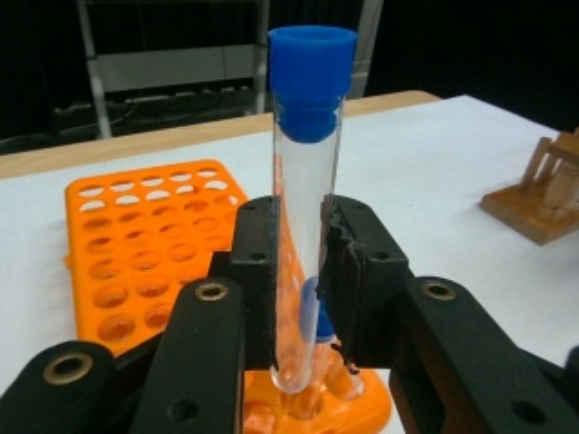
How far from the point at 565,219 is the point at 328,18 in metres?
2.399

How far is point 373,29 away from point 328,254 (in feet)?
9.600

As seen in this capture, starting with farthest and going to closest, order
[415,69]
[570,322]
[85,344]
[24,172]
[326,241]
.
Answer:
1. [415,69]
2. [24,172]
3. [570,322]
4. [326,241]
5. [85,344]

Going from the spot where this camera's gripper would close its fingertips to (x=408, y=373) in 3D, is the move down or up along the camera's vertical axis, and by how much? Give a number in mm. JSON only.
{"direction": "down", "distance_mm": 21}

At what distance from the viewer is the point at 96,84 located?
153.3 centimetres

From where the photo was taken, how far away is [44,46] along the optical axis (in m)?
1.731

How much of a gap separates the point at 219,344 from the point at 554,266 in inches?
14.46

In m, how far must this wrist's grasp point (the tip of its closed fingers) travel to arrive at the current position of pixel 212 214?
0.171

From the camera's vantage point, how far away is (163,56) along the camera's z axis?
5.476 ft

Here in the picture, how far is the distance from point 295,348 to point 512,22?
1309mm

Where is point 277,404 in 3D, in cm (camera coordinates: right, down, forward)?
(-0.5, 8.1, 16.9)

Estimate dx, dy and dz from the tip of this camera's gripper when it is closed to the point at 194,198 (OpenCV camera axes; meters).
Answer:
(-0.073, -0.022, 0.175)

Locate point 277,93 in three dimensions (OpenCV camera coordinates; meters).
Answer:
(-0.002, -0.021, 0.066)

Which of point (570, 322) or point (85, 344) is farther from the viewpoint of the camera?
point (570, 322)

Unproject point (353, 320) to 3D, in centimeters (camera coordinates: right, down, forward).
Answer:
(1.3, 2.1, 8.0)

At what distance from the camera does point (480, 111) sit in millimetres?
648

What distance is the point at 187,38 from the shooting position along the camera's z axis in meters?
1.896

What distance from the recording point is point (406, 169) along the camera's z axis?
0.461 m

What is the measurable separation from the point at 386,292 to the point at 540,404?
32 millimetres

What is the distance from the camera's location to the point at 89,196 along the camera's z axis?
0.907 feet

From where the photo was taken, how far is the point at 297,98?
6.4cm

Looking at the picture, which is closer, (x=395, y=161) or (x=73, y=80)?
(x=395, y=161)

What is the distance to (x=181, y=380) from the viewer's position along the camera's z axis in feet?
0.171

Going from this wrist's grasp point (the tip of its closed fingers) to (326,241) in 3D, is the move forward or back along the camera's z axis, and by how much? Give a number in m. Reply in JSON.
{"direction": "back", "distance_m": 0.029}

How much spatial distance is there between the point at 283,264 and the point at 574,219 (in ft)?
1.299

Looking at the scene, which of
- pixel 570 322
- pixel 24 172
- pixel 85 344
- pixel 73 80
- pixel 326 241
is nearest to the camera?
pixel 85 344

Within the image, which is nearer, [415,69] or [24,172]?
[24,172]
